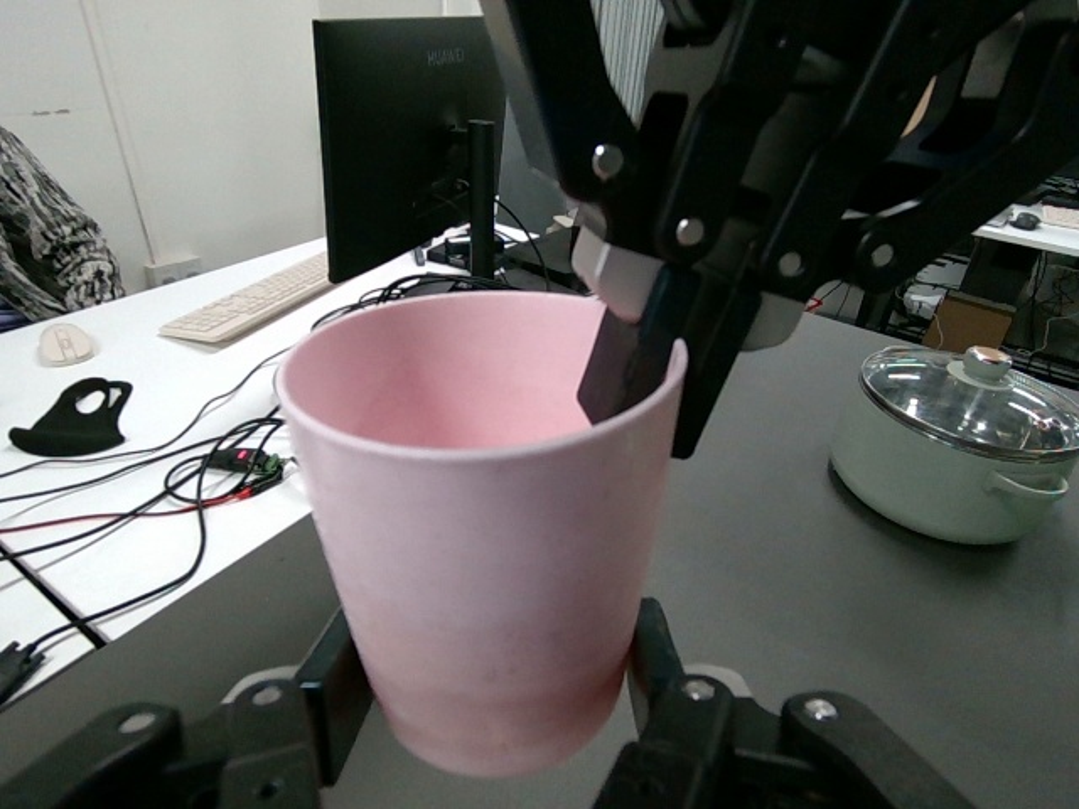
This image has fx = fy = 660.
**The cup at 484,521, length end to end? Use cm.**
9.6 centimeters

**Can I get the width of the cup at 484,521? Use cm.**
5.6 centimeters

